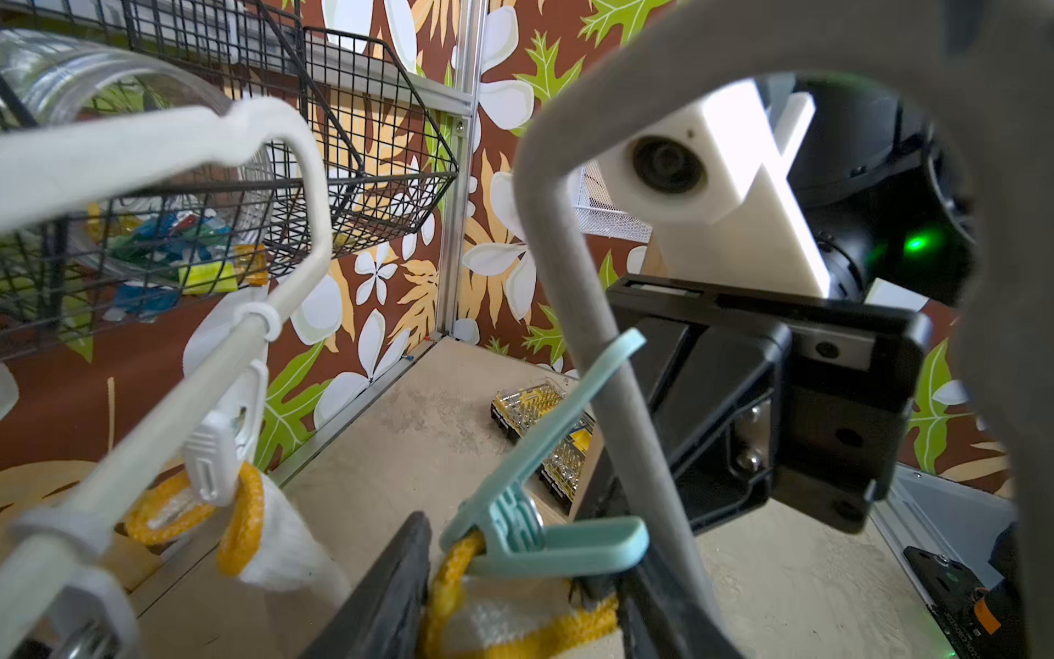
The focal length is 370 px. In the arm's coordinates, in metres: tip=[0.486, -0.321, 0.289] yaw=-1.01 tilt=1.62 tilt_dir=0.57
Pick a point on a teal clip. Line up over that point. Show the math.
Teal clip: at (616, 545)
Where the gripper would land: (523, 532)
Offset right in the image ~ 0.014 m
Offset up in the image ~ -0.019 m
Image right, in the arm's axes = (cos(yaw), sin(yaw)) = (cos(-1.01), sin(-1.01)) = (0.532, -0.847)
Image up, in the arm's axes = (-sin(yaw), cos(yaw)) = (0.847, 0.532)
Move = offset right * image right + offset up * image up = 0.014 * (0.532, -0.847) + (-0.019) * (0.847, 0.532) = (-0.009, -0.022) m
Goal = tip + move = (0.486, -0.321) + (-0.009, -0.022) = (0.477, -0.343) m
Distance to move = sqrt((-0.009)**2 + (-0.022)**2) = 0.024 m
Lined up before the move (within 0.02 m)? 0.024 >= 0.02, so no
